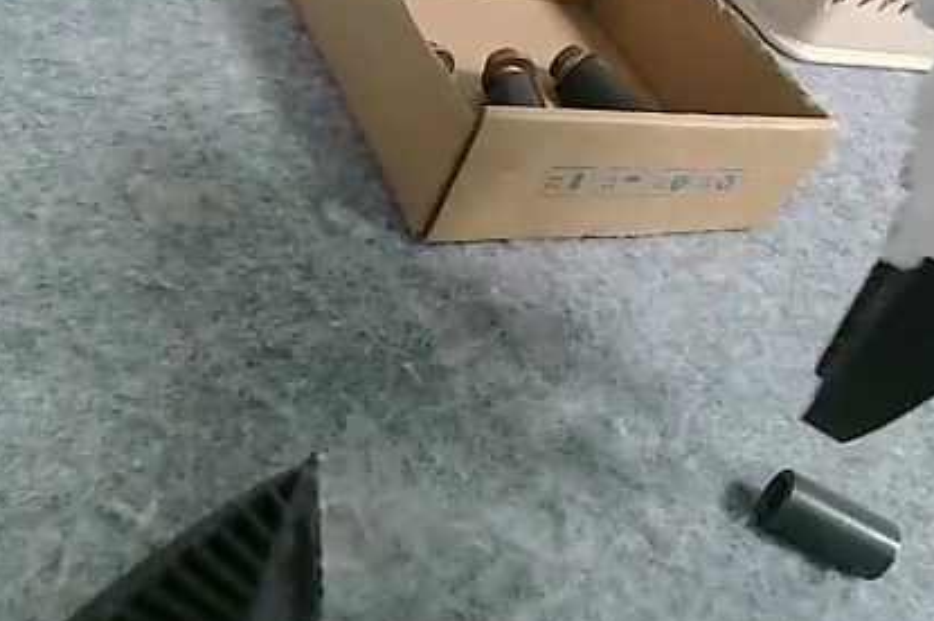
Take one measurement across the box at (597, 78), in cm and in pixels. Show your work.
True size ≈ 18.5 cm
Endpoints: (311, 37), (821, 110)
Size in pixels = √((821 - 311)² + (110 - 37)²) = 515 px
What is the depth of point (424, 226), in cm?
31.8
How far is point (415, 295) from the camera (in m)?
0.303
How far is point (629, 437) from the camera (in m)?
0.291
